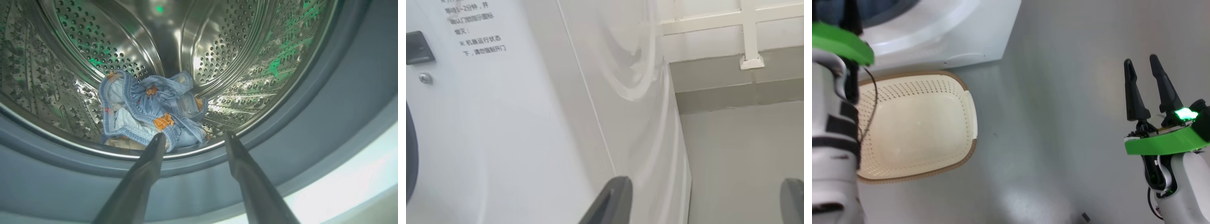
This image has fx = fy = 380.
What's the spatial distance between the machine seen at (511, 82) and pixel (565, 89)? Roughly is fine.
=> I get 4cm.
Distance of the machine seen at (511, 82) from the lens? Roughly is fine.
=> 27cm from the camera.
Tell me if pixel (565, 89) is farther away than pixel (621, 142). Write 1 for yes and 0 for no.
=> 0
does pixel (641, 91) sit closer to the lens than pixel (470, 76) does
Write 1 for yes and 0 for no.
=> 0
